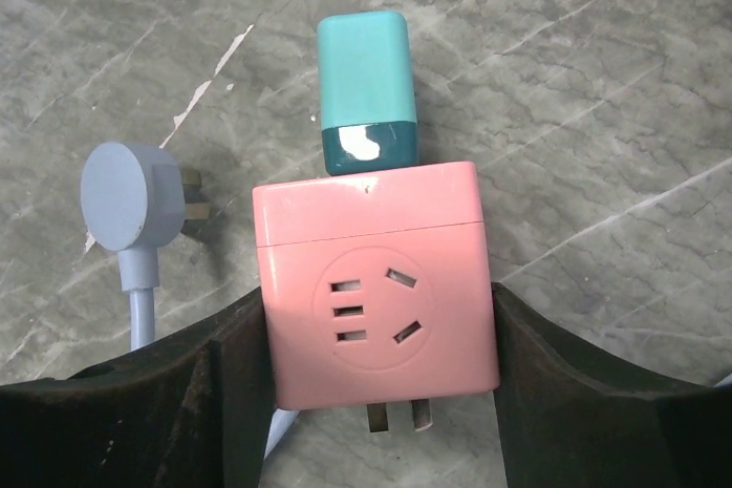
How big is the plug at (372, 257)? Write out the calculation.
Real size ≈ 6.0 cm
Endpoints: (363, 173), (389, 402)
Apparent size = √((389 − 363)² + (402 − 173)²) = 230 px
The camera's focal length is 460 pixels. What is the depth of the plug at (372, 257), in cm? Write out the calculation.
Depth = focal length × real size / apparent size = 460 × 6.0 / 230 = 12.0 cm
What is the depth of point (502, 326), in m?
0.117
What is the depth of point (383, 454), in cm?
17.7
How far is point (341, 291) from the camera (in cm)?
11.9
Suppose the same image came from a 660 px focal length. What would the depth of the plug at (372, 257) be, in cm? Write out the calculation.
Depth = focal length × real size / apparent size = 660 × 6.0 / 230 = 17.2 cm
